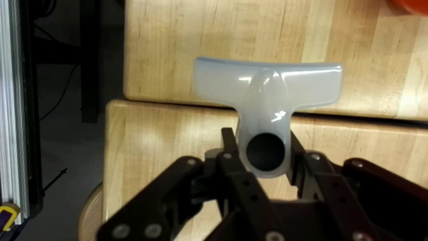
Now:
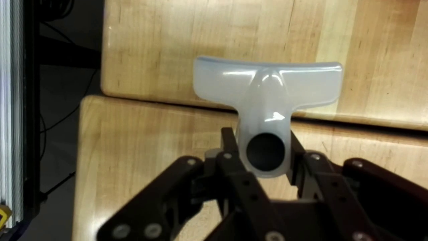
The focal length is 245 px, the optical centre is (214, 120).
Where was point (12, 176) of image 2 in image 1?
[18, 175]
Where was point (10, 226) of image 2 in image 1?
[19, 223]
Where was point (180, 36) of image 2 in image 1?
[191, 48]
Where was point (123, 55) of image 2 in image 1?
[143, 65]
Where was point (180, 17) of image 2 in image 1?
[191, 32]
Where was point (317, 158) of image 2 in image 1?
on the gripper
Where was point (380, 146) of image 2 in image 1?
[349, 131]
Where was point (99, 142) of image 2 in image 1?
[124, 139]
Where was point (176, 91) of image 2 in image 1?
[189, 94]
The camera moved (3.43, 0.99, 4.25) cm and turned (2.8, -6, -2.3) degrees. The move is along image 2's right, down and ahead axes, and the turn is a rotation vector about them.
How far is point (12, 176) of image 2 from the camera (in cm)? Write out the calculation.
In image 1: (18, 175)
Lens distortion: small
Corrected for the turn = (18, 175) rotated by (-2.8, 6, 2.3) degrees = (53, 176)
Disparity in x = 53 - 12 = 41 px
Pixels from centre = 53 - 214 = -161 px
Depth = (focal length · move right - pixels from centre · move ahead) / disparity = (245 · 3.43 - (-161) · 4.25) / 41 = (840.35 - (-684.25)) / 41 = 1524.6 / 41 = 37.2 cm
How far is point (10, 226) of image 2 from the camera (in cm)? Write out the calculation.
In image 1: (19, 223)
Lens distortion: small
Corrected for the turn = (19, 223) rotated by (-2.8, 6, 2.3) degrees = (51, 222)
Disparity in x = 51 - 10 = 41 px
Pixels from centre = 51 - 214 = -163 px
Depth = (focal length · move right - pixels from centre · move ahead) / disparity = (245 · 3.43 - (-163) · 4.25) / 41 = (840.35 - (-692.75)) / 41 = 1533.1 / 41 = 37.4 cm
